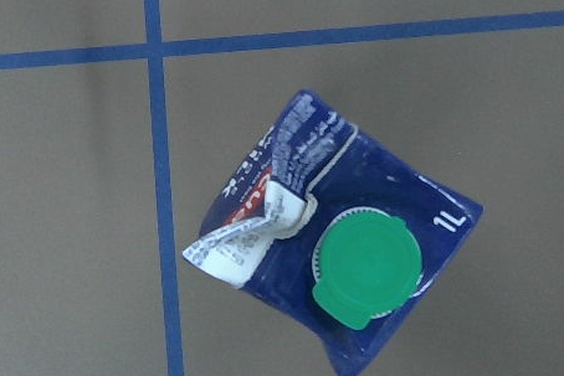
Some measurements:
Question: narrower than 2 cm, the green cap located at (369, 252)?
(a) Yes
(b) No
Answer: b

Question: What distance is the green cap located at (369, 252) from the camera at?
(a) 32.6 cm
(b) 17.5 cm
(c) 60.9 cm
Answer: b

